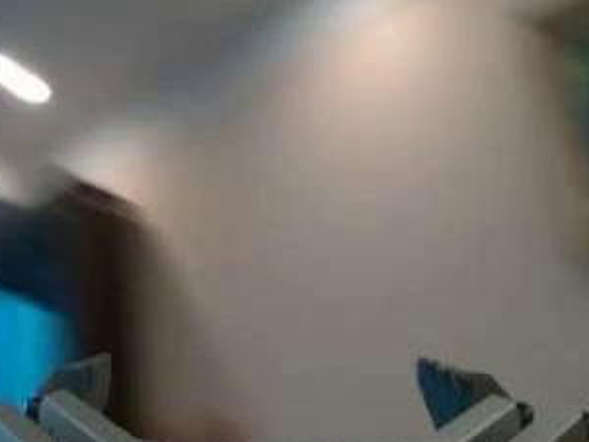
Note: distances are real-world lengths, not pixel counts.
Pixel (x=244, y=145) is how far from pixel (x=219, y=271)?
432 mm

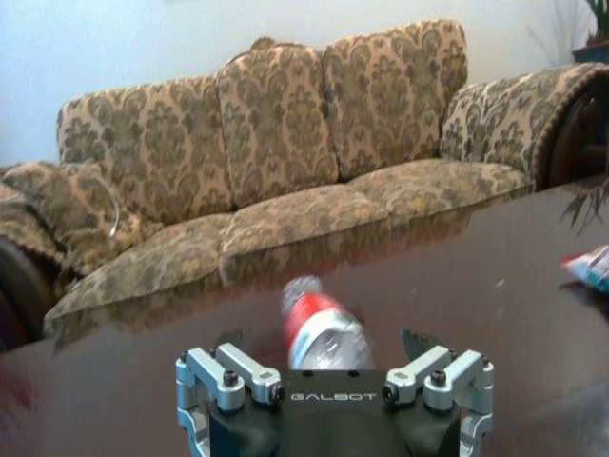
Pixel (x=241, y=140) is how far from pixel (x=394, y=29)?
880 mm

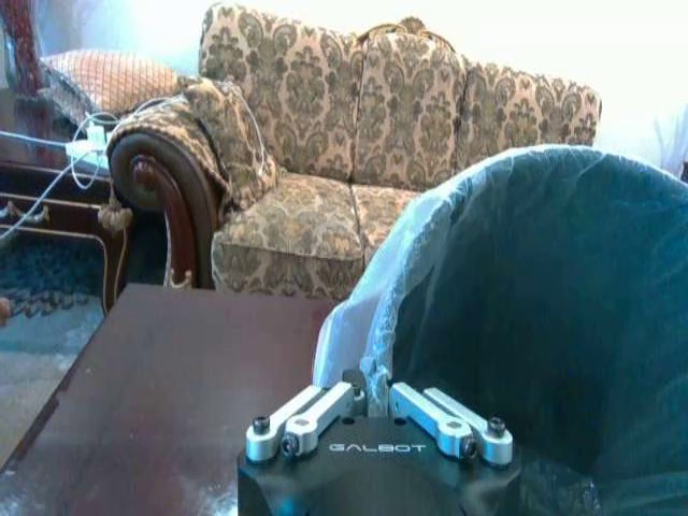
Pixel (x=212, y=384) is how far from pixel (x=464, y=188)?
516 mm

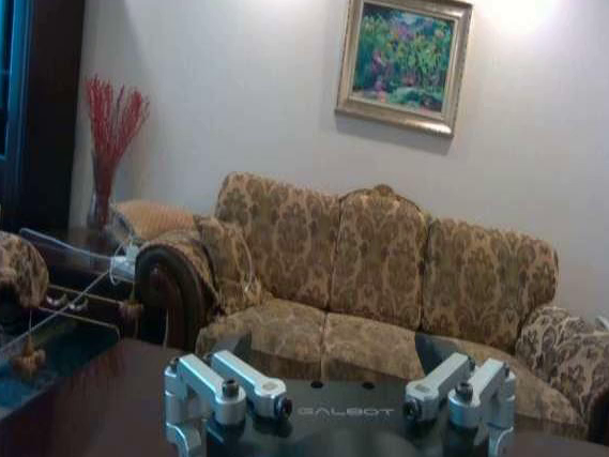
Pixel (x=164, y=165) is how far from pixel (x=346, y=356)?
1686 mm

